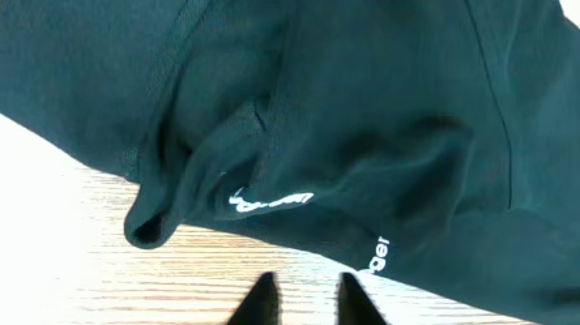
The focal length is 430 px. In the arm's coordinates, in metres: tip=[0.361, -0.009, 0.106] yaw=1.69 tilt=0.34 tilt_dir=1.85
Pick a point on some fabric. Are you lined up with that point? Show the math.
Fabric: at (318, 65)
Spot straight below the gripper: (227, 122)
Error right in the picture ~ 0.044 m
Error up in the picture ~ 0.023 m
Picture right, in the arm's axes = (cos(yaw), sin(yaw)) = (cos(1.69), sin(1.69)) = (-0.119, 0.993)
Picture up, in the arm's axes = (-sin(yaw), cos(yaw)) = (-0.993, -0.119)
Move = error right * picture right + error up * picture up = 0.044 * (-0.119, 0.993) + 0.023 * (-0.993, -0.119) = (-0.028, 0.041) m
Goal = tip + move = (0.361, -0.009) + (-0.028, 0.041) = (0.333, 0.032) m
Length of the move = sqrt((-0.028)**2 + 0.041**2) = 0.050 m
Lined up (within 0.02 m)? 0.050 >= 0.02, so no
